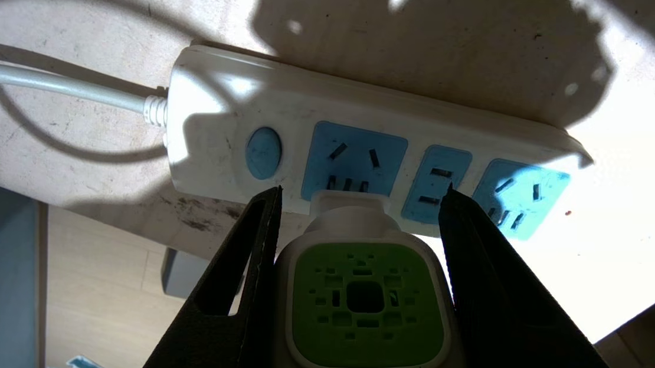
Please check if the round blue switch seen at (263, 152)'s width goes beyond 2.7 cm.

No

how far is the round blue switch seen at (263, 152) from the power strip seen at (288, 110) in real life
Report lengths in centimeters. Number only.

1.9

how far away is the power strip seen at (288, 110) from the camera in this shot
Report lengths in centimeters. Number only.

13.5

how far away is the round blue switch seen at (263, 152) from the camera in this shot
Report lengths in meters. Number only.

0.144

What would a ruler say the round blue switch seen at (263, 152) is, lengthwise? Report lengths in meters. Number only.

0.021

